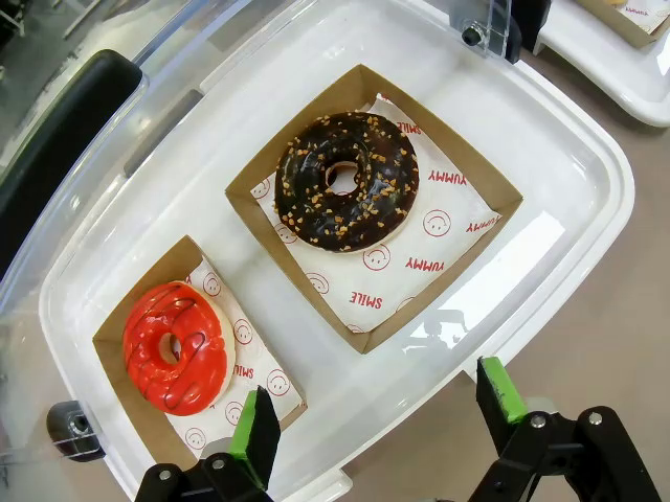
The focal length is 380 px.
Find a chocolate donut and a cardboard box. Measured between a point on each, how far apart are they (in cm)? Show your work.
Chocolate donut: at (333, 222), depth ~ 22.7 cm
Cardboard box: at (357, 88), depth ~ 24.8 cm
Gap across the image ~ 9.9 cm
Depth gap = 24.8 - 22.7 = 2.1 cm
Total distance = sqrt(gap across the image**2 + depth gap**2) = sqrt(9.9**2 + 2.1**2) = 10.1 cm
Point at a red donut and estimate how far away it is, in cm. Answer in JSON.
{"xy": [182, 384], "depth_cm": 23.8}
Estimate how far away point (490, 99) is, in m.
0.241
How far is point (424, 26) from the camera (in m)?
0.259
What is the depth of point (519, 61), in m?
0.221
